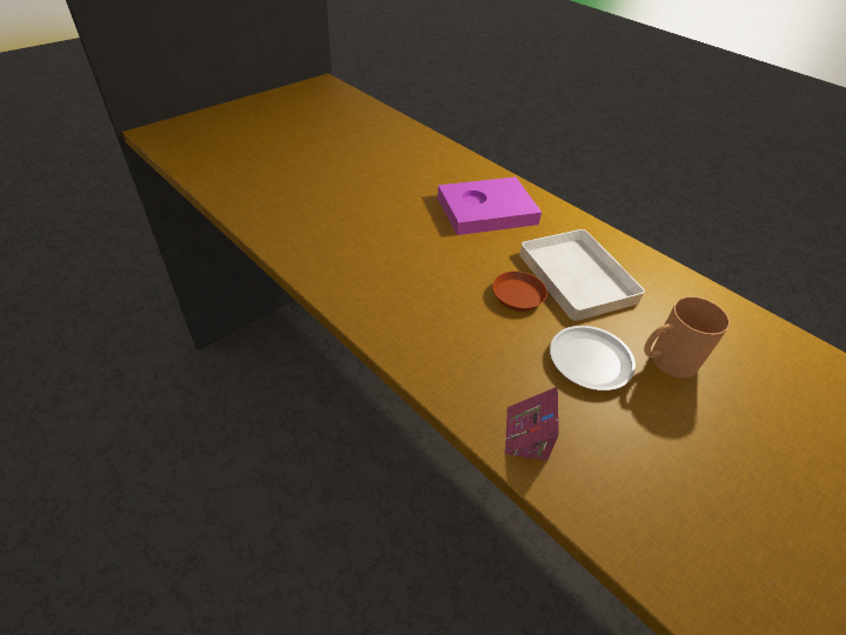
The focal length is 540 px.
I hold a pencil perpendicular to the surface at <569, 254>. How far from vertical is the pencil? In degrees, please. 0 degrees
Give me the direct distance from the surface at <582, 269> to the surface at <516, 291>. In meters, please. 0.16 metres
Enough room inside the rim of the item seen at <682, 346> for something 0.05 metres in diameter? yes
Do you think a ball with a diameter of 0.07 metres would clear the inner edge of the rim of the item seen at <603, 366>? yes
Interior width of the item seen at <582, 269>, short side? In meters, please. 0.15 metres
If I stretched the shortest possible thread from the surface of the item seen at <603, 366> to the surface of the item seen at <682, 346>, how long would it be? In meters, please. 0.02 metres
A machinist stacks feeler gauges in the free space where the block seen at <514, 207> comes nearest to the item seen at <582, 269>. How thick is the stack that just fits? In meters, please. 0.07 metres
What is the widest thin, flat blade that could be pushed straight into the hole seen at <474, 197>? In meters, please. 0.05 metres
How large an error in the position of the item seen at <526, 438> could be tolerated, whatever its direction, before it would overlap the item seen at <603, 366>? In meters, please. 0.07 metres
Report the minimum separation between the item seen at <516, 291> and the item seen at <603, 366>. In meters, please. 0.07 metres
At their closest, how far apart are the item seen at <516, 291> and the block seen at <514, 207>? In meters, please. 0.15 metres
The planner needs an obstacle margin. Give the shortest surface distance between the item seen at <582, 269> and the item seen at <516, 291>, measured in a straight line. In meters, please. 0.01 metres
